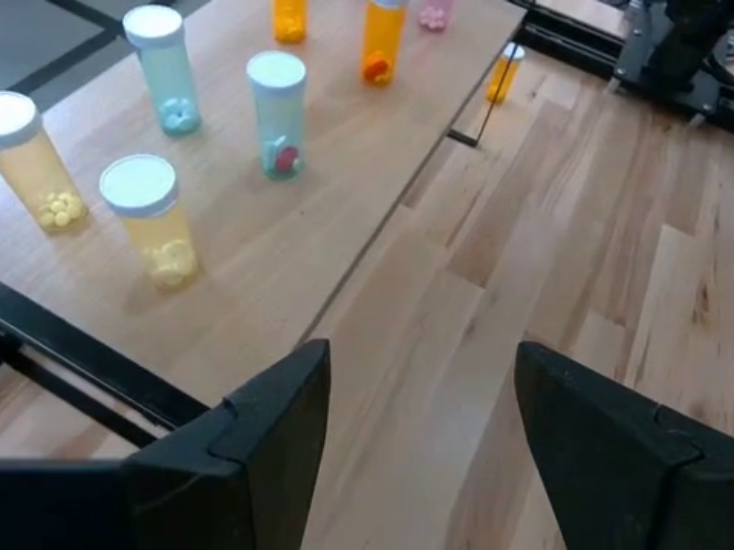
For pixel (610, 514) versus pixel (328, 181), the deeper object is pixel (328, 181).
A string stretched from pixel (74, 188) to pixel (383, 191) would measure 153 millimetres.
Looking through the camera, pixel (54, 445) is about 327 millimetres away.
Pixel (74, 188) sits 240 millimetres from the camera.
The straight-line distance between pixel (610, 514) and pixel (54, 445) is 359 millimetres.
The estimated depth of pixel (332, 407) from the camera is 359 millimetres.
